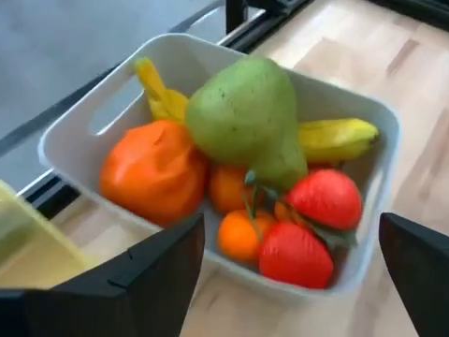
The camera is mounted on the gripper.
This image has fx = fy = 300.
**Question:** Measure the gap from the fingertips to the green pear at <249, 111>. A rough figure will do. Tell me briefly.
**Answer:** I estimate 9 cm.

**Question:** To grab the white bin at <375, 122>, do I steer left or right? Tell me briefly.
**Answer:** From what I can see, right.

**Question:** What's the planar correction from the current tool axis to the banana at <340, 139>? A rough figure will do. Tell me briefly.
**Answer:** The offset is 4 cm right and 0 cm up.

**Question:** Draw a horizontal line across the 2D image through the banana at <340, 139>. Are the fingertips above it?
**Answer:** No.

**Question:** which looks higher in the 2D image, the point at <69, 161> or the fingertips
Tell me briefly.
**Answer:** In the 2D image, the point at <69, 161> appears higher than the fingertips.

